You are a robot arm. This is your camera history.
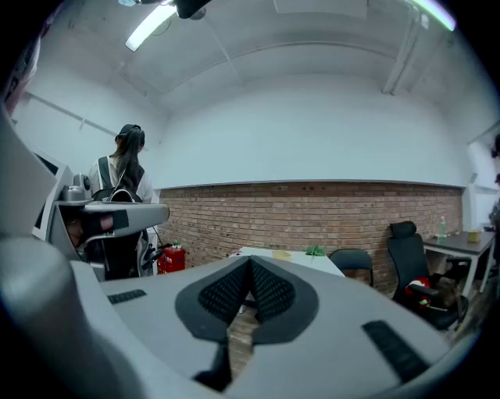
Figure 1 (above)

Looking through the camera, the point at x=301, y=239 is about 1041 mm away.
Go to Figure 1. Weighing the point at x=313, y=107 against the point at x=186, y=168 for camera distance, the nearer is the point at x=313, y=107.
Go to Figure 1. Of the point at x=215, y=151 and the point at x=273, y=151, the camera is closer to the point at x=273, y=151.
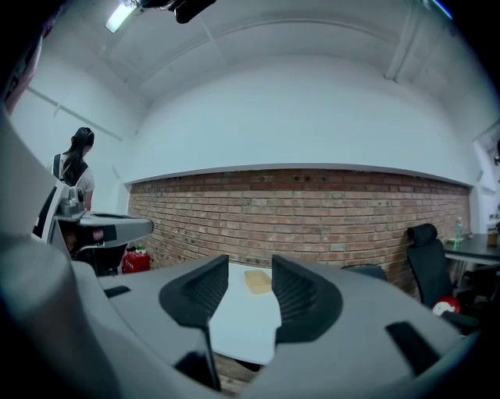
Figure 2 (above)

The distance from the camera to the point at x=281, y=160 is 681 mm.
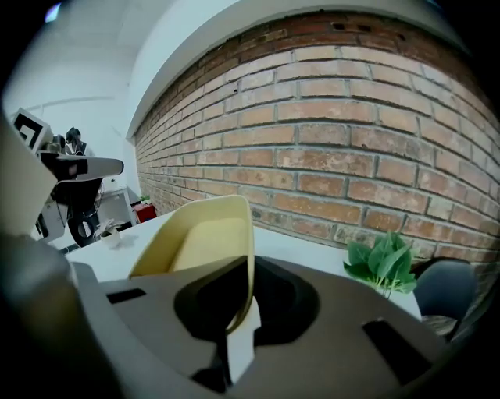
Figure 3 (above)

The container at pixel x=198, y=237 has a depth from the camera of 165 mm.
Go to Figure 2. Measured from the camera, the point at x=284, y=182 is 795 mm away.
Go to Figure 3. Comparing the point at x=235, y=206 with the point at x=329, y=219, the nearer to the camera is the point at x=235, y=206.
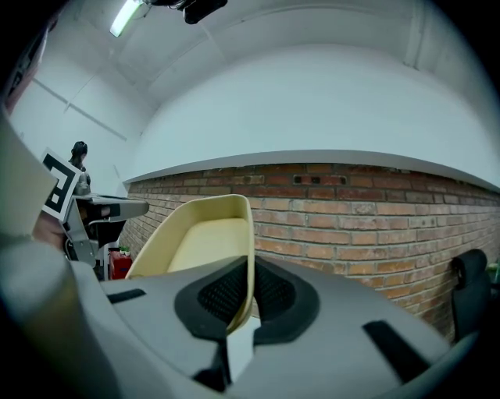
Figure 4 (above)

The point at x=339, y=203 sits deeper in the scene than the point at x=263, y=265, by 309 mm.
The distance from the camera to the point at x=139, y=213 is 165 mm.
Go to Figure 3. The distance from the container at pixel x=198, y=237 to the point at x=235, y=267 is 105 mm.
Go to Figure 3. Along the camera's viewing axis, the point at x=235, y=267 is 84 mm out.
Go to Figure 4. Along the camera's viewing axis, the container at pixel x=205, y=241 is 158 mm out.
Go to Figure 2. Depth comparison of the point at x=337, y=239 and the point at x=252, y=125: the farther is the point at x=252, y=125.
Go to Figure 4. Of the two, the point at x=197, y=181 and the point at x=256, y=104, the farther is the point at x=197, y=181.
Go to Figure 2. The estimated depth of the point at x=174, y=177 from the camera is 1101 mm.
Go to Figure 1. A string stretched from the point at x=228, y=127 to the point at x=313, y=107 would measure 1026 mm.
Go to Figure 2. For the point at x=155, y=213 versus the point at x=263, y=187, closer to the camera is the point at x=263, y=187.
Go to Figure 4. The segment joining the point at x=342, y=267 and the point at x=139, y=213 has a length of 607 mm.
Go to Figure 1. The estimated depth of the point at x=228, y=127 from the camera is 1338 mm.
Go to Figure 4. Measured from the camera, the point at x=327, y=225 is 396 mm away.
